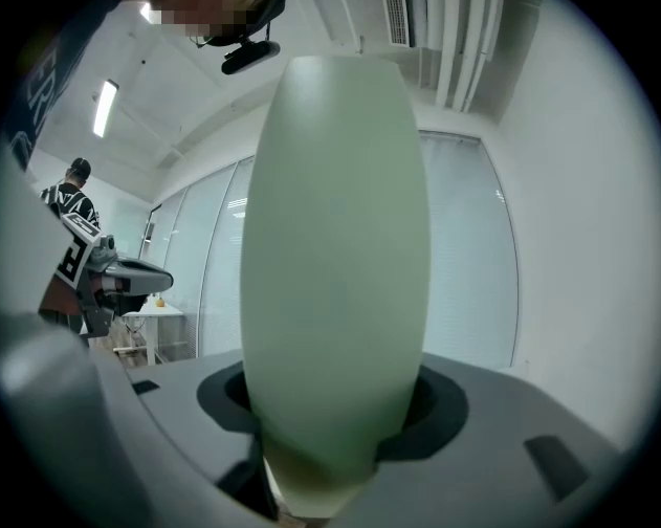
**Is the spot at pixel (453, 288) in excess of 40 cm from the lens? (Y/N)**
Y

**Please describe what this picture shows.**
A wide-angle view from a gripper shows a tall, pale green, smooth object standing between dark-edged grey jaws, with a person in a black and white patterned top and another grey device at the left of a white room.

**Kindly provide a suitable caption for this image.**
A pale green object between the jaws of a grey gripper in a white room.

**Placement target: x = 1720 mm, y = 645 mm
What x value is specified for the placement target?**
1720 mm

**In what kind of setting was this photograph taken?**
It was taken indoors, in a bright white room with large glazed panels and exposed pipes on the ceiling.

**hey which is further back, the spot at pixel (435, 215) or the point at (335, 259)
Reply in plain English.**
The farther one is the spot at pixel (435, 215).

